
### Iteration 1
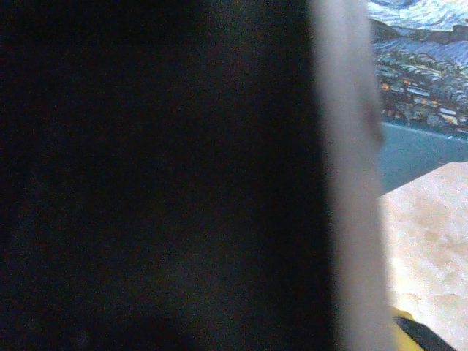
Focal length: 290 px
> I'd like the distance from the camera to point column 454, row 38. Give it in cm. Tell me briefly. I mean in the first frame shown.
11 cm or so.

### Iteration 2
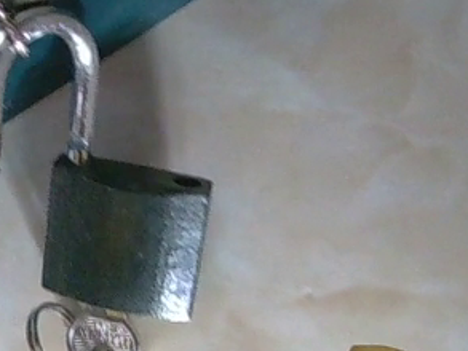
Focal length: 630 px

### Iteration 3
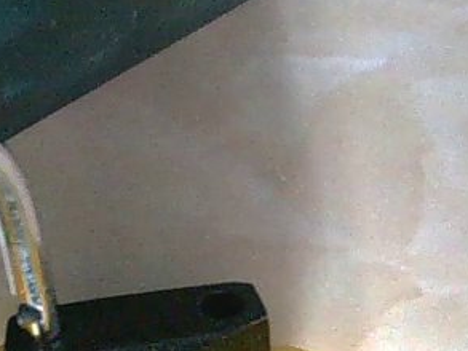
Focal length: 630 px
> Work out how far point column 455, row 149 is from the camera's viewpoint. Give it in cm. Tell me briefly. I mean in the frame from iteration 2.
It's about 13 cm away.
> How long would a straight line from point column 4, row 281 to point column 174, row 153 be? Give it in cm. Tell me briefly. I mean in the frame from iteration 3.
Roughly 3 cm.

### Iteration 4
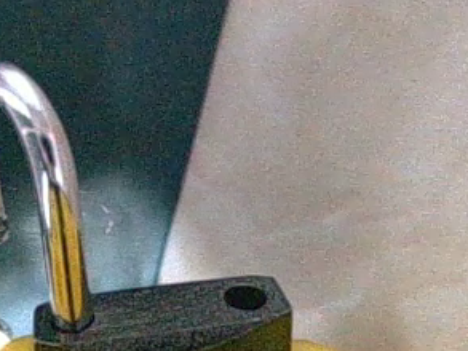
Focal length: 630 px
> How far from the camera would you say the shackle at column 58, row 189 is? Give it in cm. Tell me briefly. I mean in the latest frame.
8 cm.
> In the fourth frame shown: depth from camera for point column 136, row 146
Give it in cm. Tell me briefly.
Point column 136, row 146 sits about 12 cm away.
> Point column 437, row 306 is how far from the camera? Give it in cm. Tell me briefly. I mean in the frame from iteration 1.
15 cm.
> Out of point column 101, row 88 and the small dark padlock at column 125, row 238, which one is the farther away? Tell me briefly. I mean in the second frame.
Point column 101, row 88 lies farther out.
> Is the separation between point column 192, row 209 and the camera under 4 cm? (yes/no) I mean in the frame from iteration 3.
no
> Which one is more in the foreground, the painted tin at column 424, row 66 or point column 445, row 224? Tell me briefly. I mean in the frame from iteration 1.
The painted tin at column 424, row 66, I think.
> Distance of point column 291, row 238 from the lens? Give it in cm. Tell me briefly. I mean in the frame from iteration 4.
Around 11 cm.
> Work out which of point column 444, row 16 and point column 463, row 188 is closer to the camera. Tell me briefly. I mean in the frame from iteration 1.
I'd say point column 444, row 16.
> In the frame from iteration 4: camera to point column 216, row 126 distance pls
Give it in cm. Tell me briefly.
Somewhere near 12 cm.
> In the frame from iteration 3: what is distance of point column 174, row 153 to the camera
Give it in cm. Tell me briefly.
10 cm.
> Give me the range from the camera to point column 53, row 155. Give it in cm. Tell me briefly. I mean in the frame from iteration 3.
Roughly 9 cm.
